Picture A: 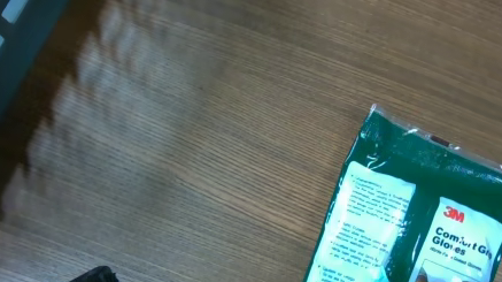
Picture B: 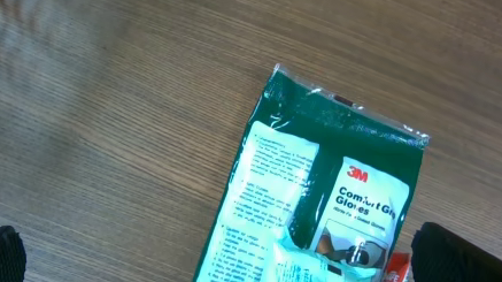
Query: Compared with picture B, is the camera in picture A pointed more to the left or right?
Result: left
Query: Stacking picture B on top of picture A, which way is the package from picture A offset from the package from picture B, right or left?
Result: right
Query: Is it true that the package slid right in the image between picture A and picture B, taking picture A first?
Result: no
